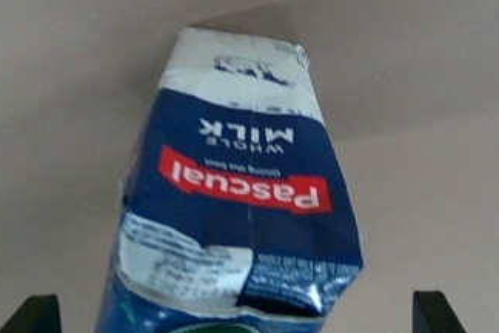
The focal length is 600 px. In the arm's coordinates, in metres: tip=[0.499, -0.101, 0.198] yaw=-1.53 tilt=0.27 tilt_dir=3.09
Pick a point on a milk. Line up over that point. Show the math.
Milk: at (236, 207)
Going straight down, the gripper lands at: (237, 299)
Gap right in the image ≈ -0.001 m
Gap up in the image ≈ 0.013 m
Image right, in the arm's axes = (cos(yaw), sin(yaw)) = (cos(-1.53), sin(-1.53)) = (0.041, -0.999)
Image up, in the arm's axes = (-sin(yaw), cos(yaw)) = (0.999, 0.041)
Move = gap right × image right + gap up × image up = -0.001 × (0.041, -0.999) + 0.013 × (0.999, 0.041) = (0.013, 0.002) m
New position = tip + move = (0.499, -0.101) + (0.013, 0.002) = (0.512, -0.099) m
Distance to move = √(0.013² + 0.002²) = 0.013 m
Lined up already (within 0.02 m)? 0.013 < 0.02, so yes
